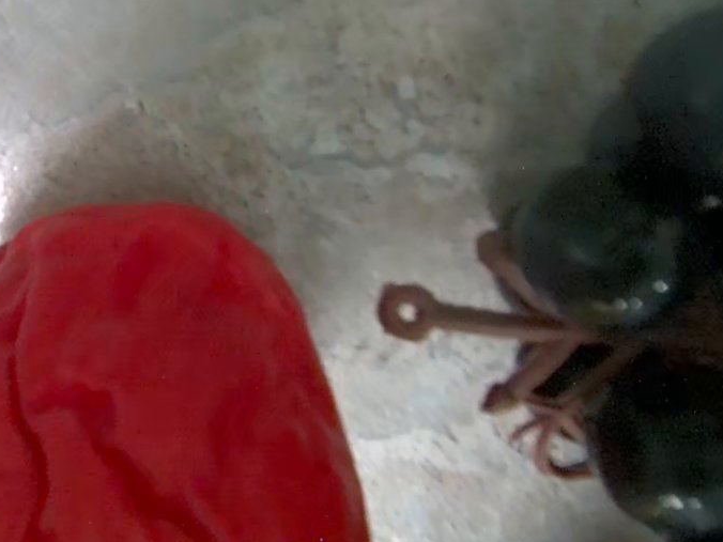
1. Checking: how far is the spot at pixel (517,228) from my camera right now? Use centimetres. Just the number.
9.7
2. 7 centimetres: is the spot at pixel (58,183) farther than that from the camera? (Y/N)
Y
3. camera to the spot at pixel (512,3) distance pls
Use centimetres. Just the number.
10.7
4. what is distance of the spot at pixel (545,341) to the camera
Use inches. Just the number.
4.3
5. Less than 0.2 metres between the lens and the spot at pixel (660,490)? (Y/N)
Y
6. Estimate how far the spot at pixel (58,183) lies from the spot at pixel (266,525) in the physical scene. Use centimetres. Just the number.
6.3
